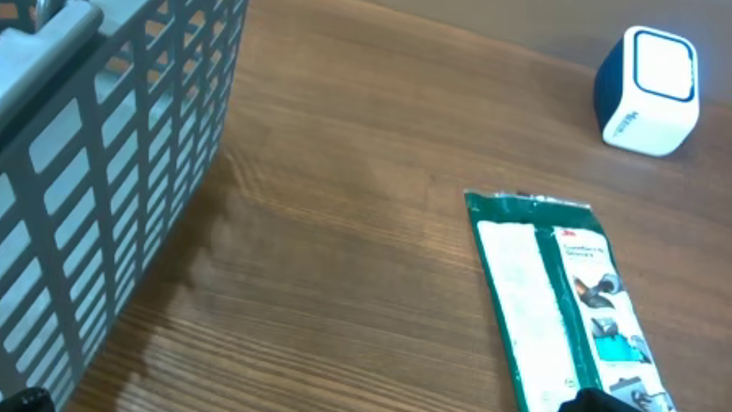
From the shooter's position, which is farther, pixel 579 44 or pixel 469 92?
pixel 579 44

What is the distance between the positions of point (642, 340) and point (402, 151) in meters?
0.27

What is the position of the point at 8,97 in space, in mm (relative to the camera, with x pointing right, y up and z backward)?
(-88, 27, -123)

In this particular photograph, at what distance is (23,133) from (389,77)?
1.660ft

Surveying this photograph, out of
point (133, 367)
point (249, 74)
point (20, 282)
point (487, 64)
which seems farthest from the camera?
point (487, 64)

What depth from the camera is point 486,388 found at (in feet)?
1.33

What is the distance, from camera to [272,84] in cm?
56.3

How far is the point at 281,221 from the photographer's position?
454 millimetres

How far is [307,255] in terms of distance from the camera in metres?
0.44

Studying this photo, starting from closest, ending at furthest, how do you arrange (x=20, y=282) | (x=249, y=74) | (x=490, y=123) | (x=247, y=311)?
(x=20, y=282)
(x=247, y=311)
(x=249, y=74)
(x=490, y=123)

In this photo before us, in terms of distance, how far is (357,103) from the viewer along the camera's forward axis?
575 mm

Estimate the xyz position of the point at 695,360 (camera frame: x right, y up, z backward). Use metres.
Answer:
(0.281, -0.133, -0.473)

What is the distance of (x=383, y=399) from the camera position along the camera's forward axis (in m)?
0.38

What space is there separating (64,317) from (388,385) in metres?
0.23

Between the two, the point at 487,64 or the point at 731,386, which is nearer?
the point at 731,386

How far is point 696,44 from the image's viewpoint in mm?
701

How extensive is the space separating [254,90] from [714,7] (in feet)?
1.79

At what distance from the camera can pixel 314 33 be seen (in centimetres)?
63.8

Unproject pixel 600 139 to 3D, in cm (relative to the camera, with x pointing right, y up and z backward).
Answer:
(26.8, 7.6, -64.1)

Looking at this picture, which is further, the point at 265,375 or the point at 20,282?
the point at 265,375

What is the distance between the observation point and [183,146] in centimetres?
32.0

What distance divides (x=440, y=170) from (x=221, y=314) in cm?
26.6

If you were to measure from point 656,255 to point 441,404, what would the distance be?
291 mm
